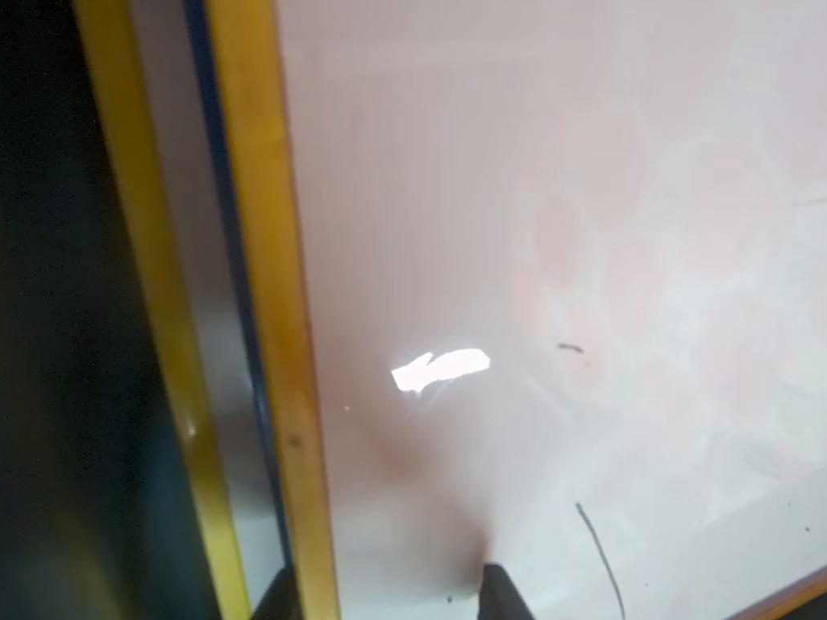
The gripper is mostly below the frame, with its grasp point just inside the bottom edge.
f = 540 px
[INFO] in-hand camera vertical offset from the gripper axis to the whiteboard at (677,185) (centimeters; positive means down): -6.6
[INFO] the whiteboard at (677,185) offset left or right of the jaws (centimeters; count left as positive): -3.8
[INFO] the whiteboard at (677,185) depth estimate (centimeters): 7.4
